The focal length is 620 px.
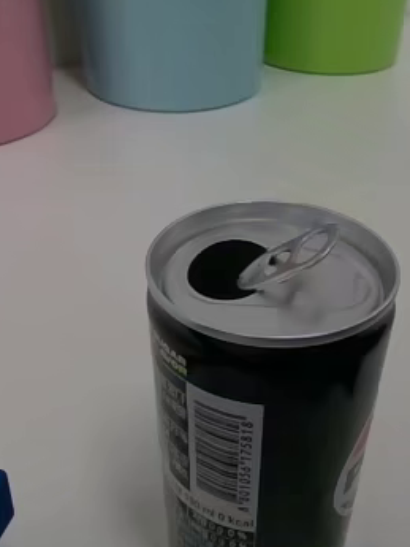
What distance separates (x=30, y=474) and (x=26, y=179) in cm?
23.4

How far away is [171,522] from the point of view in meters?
0.162

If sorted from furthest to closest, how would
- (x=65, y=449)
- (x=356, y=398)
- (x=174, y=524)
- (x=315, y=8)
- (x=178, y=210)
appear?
(x=315, y=8), (x=178, y=210), (x=65, y=449), (x=174, y=524), (x=356, y=398)

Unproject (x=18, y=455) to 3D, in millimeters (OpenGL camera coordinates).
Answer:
(-65, -63, -217)

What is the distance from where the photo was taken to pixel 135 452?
216 mm

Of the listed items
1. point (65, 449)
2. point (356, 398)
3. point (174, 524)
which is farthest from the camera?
point (65, 449)

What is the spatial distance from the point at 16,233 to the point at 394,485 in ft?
0.780

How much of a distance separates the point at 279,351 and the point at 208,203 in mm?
265

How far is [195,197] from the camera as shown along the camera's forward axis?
37.5 centimetres

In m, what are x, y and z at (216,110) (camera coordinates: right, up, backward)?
(0.009, 0.128, -0.498)

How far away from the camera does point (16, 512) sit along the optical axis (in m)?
0.198

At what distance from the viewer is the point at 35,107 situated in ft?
1.503

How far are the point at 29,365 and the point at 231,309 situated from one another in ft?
0.516

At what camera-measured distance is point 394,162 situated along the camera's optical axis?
41.6 cm

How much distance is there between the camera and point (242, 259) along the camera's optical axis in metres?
0.136

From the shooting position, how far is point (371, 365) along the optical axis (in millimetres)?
123

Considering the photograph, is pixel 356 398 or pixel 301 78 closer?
pixel 356 398

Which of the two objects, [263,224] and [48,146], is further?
[48,146]

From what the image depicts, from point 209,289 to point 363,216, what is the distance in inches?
9.64

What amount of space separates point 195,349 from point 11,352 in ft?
0.546

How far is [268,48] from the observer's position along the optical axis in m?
0.579

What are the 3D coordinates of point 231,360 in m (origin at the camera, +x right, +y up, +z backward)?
(0.005, -0.016, -0.113)

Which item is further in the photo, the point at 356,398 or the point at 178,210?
the point at 178,210
